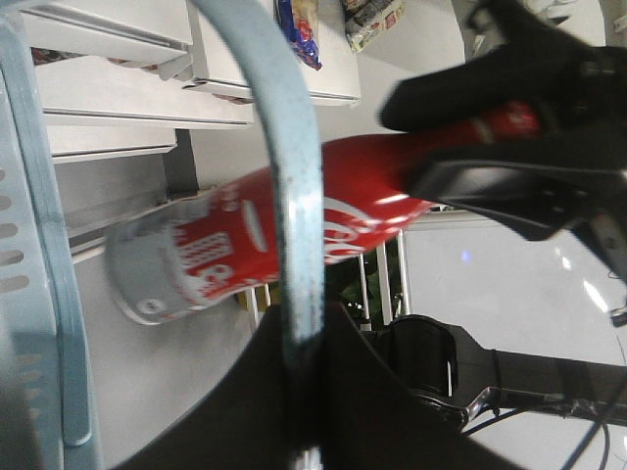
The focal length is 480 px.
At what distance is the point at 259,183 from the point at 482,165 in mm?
86

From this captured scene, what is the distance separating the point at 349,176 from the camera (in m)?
0.188

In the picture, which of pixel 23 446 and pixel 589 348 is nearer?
pixel 23 446

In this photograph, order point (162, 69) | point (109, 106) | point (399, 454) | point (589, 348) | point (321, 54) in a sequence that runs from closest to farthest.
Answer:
1. point (399, 454)
2. point (162, 69)
3. point (109, 106)
4. point (321, 54)
5. point (589, 348)

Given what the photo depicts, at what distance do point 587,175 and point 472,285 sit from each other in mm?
1017

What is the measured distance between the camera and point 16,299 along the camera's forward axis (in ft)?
0.800

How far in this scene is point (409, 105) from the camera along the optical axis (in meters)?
0.192

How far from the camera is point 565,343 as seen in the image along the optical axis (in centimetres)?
109.2

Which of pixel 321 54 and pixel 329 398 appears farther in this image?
pixel 321 54

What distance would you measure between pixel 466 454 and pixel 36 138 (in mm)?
283

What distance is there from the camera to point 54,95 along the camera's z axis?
2.138 feet

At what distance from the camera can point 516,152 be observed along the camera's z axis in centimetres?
17.5

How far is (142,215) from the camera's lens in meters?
0.217

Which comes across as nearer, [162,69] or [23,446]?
[23,446]

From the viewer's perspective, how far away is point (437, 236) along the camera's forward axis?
1133 millimetres

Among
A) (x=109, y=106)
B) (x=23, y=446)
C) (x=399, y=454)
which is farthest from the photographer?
(x=109, y=106)

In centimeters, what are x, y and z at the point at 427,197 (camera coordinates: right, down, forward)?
(4.8, -0.6, 18.1)

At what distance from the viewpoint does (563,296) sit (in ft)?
3.529

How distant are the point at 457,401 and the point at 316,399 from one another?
0.382 meters

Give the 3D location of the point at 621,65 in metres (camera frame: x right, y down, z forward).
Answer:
(0.132, -0.061, 0.199)

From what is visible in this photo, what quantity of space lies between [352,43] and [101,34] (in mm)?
915

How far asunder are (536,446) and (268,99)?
4.418 feet

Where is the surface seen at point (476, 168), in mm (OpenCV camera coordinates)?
(62, -15, 171)
